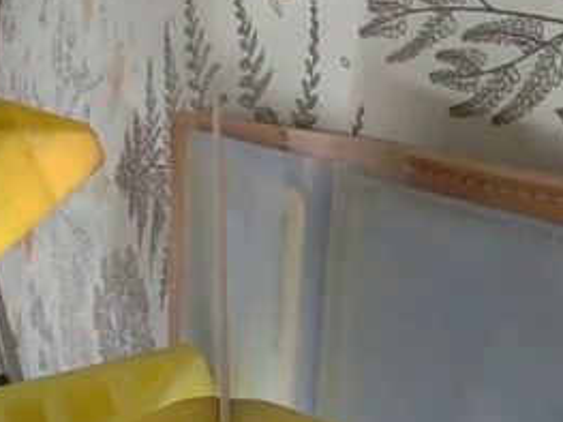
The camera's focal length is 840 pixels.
How much distance separates the camera from pixel (165,202)?
A: 30 inches
B: 17 inches
C: 9 inches
D: 53 inches
C: 9 inches
Verify: pixel (388,103) has smaller depth from the camera than pixel (18,166).
A: Yes
B: No
A: Yes
Compared with pixel (127,183), is pixel (266,206) closer to the camera?
A: No
B: Yes
B: Yes
Find the distance between pixel (478,333) and the camera.
A: 8 inches
B: 4 inches
B: 4 inches
Give me the depth of pixel (352,264).
A: 5 inches
B: 10 inches
A: 5 inches
